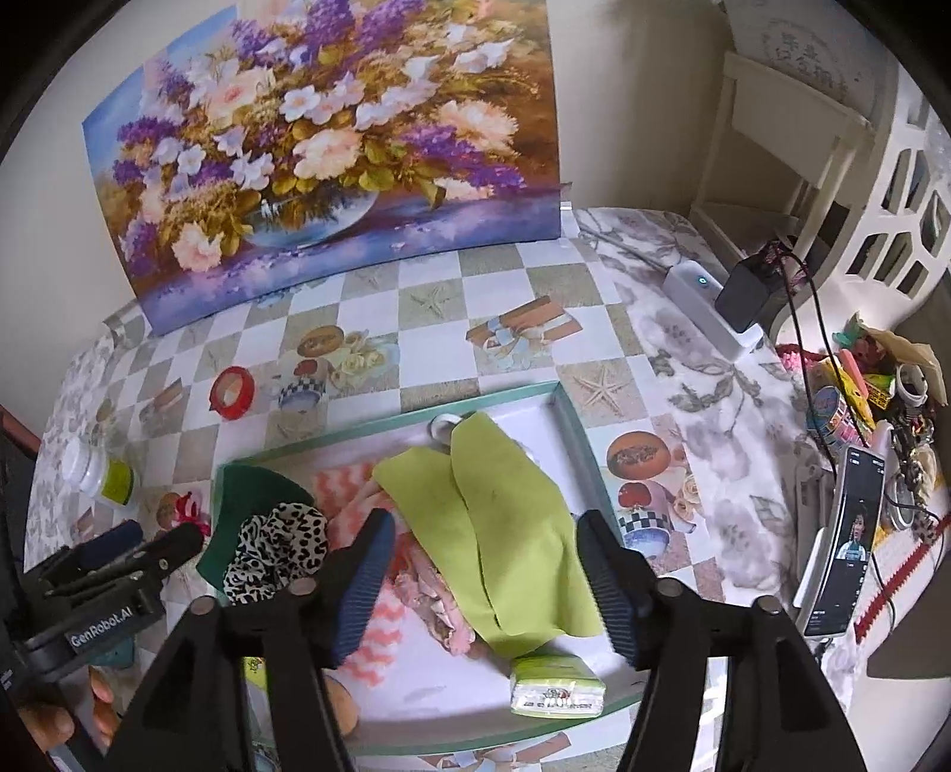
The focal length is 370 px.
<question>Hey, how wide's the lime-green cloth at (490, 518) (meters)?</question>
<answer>approx. 0.074 m</answer>
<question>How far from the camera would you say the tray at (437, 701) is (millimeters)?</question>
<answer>approx. 189 mm</answer>
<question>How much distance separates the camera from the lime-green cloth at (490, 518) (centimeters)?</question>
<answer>approx. 19.5 cm</answer>
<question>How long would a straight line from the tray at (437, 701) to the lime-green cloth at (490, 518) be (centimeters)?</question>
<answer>approx. 13.9 cm</answer>
